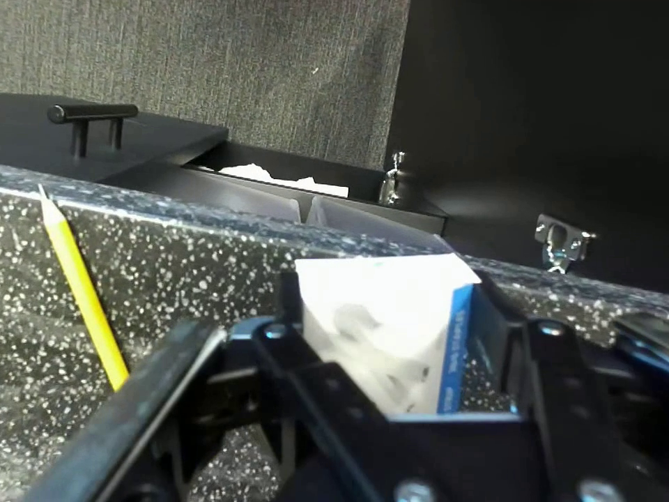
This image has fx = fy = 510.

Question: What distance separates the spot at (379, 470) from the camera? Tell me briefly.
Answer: Depth: 7.5 cm.

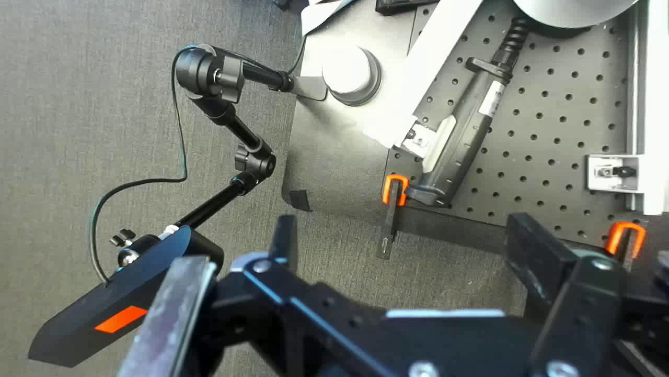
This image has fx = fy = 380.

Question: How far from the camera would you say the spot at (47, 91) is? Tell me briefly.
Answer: 159.2 cm.

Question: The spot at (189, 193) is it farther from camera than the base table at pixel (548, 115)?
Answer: yes

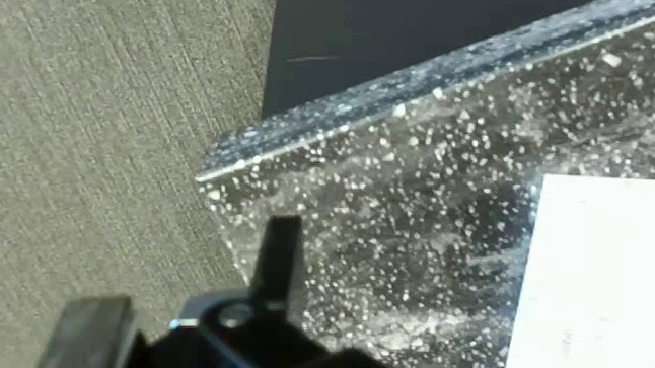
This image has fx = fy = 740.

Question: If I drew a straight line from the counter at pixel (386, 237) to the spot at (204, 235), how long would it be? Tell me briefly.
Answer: 101.3 cm or so.

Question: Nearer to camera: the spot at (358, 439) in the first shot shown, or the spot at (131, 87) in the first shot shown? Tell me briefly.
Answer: That would be the spot at (358, 439) in the first shot shown.

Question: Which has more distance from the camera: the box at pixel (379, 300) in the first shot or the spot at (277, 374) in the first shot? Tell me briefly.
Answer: The box at pixel (379, 300) in the first shot, by depth.

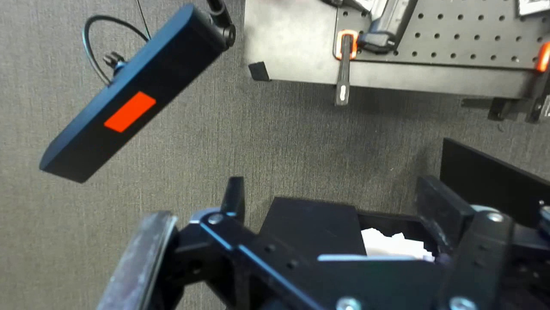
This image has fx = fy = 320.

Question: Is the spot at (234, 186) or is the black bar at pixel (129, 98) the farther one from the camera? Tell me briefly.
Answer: The more distant is the black bar at pixel (129, 98).

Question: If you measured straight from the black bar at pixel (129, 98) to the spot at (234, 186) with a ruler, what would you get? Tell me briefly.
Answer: It's about 12.2 cm.

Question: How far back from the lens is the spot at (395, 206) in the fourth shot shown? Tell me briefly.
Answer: Approximately 128.0 cm.

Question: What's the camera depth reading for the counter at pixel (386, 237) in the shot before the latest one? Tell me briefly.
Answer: 26.5 cm, roughly.

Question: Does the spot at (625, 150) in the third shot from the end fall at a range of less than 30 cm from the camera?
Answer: no

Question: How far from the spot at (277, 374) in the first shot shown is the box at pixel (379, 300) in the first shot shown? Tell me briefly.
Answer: Close to 5.5 cm.

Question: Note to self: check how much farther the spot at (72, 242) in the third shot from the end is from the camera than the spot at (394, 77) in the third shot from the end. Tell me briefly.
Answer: Roughly 116.4 cm farther from the camera.

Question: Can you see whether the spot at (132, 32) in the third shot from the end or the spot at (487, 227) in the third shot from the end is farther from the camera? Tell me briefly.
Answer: Probably the spot at (132, 32) in the third shot from the end.

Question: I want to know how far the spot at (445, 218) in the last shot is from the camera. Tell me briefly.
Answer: I'd estimate 13.6 cm.

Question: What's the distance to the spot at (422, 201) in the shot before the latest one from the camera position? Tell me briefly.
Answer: 26.0 cm, roughly.

